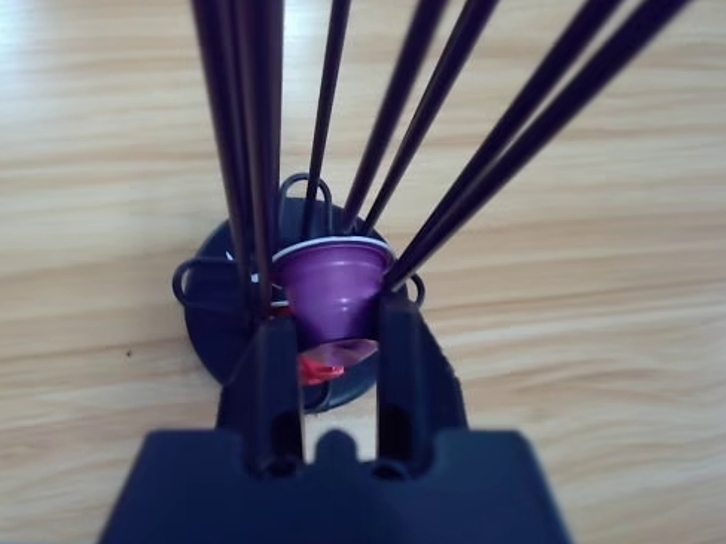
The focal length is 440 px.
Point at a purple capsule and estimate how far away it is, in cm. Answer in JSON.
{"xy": [332, 281], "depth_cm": 12.1}
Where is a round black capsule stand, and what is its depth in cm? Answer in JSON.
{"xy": [207, 324], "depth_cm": 21.5}
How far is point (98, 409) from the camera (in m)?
0.207
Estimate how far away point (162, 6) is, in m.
0.258
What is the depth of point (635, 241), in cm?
26.7
